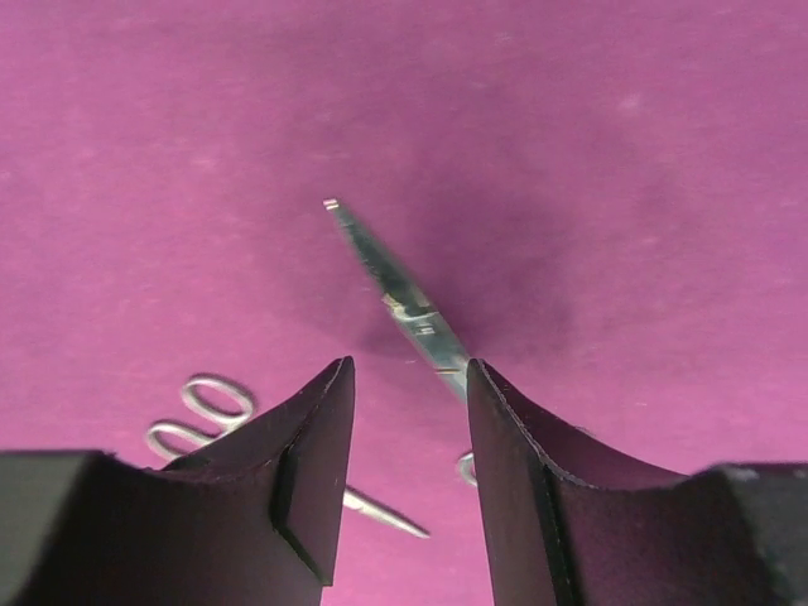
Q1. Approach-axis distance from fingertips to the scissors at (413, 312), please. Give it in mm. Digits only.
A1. 13

